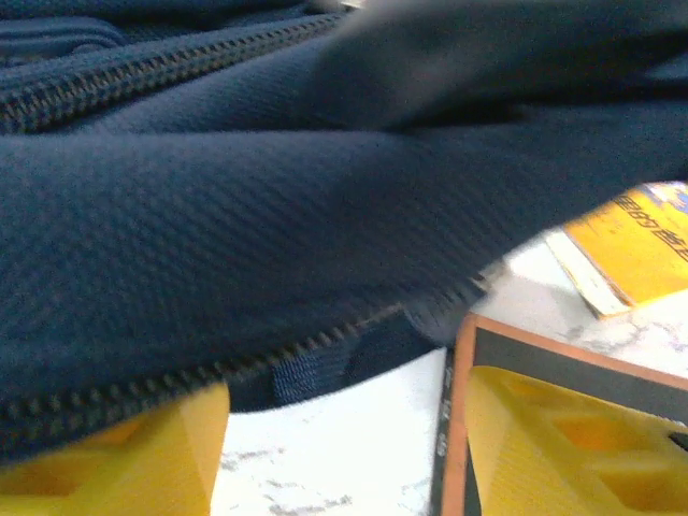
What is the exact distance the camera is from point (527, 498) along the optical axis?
0.211ft

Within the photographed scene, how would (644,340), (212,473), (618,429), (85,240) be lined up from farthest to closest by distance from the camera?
(644,340) → (212,473) → (618,429) → (85,240)

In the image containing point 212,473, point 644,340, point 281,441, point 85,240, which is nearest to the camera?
point 85,240

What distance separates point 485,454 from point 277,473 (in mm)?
97

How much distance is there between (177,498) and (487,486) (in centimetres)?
5.7

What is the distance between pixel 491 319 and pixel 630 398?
0.068m

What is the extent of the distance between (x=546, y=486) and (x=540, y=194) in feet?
0.134

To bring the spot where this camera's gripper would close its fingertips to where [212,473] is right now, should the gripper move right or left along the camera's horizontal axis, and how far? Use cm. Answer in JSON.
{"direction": "left", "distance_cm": 2.8}

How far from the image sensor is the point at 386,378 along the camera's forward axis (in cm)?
18.2

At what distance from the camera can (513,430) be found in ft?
0.225

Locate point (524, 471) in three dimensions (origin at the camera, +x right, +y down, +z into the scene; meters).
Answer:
(0.028, 0.034, 0.065)

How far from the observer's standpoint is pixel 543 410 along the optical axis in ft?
0.231

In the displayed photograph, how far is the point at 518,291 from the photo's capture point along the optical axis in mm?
225

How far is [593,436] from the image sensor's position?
0.070 m

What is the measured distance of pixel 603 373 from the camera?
0.618 ft

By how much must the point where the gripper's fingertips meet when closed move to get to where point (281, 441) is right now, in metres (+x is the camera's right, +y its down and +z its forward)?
(-0.024, 0.041, 0.064)

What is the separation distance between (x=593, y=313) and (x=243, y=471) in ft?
0.640

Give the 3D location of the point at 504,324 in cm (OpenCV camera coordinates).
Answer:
(7.5, 3.1, 19.3)

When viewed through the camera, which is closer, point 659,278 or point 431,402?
point 431,402

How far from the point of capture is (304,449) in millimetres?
160

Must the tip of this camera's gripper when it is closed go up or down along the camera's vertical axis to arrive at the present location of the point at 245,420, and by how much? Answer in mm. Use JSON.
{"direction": "down", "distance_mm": 34}

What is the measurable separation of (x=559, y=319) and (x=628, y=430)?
17.1 cm

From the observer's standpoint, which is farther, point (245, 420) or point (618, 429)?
point (245, 420)

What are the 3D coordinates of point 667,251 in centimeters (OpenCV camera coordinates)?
(18.9, -0.3, 24.3)

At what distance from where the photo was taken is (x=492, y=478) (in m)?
0.078

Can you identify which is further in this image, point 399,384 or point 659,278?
point 659,278

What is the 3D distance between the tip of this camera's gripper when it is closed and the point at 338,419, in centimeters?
8.2
